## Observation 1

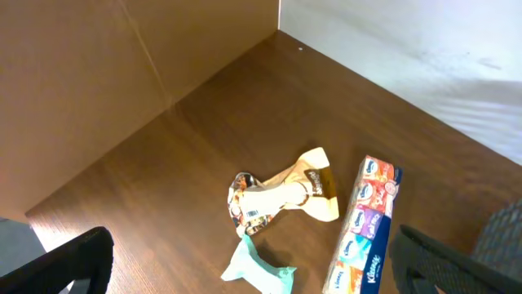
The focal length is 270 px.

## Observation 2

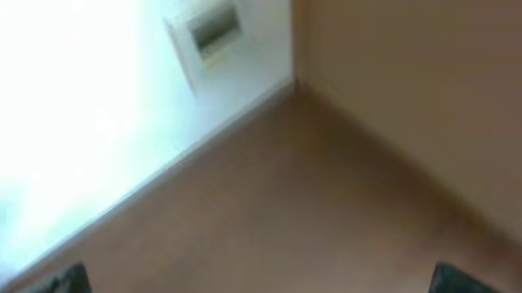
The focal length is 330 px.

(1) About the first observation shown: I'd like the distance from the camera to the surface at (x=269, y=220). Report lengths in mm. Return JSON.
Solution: {"value_mm": 514}
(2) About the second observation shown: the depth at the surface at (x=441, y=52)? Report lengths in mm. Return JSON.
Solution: {"value_mm": 433}
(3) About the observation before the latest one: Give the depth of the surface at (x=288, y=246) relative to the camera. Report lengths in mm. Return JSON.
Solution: {"value_mm": 502}
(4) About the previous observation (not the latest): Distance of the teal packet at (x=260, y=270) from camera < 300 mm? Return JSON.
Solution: {"value": false}
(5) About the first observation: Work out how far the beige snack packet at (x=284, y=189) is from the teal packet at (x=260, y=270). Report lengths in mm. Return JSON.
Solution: {"value_mm": 153}
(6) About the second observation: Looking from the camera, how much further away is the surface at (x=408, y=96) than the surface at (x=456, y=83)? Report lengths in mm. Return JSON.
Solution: {"value_mm": 73}
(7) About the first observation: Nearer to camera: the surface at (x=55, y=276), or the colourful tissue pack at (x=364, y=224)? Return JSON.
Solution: {"value": "surface at (x=55, y=276)"}
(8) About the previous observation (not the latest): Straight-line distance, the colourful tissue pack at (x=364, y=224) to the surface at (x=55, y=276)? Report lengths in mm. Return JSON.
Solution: {"value_mm": 471}
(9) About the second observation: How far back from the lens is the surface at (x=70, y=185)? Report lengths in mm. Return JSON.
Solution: {"value_mm": 482}
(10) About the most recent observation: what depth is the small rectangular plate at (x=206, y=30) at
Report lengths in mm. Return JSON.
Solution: {"value_mm": 479}
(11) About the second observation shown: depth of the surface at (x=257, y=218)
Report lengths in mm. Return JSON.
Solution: {"value_mm": 571}
